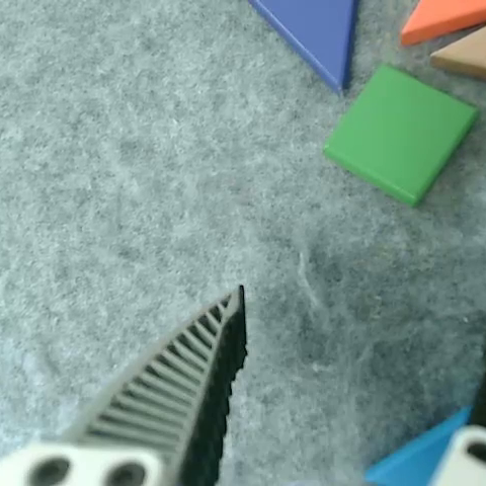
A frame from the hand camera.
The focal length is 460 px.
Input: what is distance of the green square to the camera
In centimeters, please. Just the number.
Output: 14.3
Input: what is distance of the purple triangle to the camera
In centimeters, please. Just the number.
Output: 15.7
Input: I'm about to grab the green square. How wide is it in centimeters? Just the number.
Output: 3.5
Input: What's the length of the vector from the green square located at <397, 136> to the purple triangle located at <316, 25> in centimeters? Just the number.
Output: 5.0
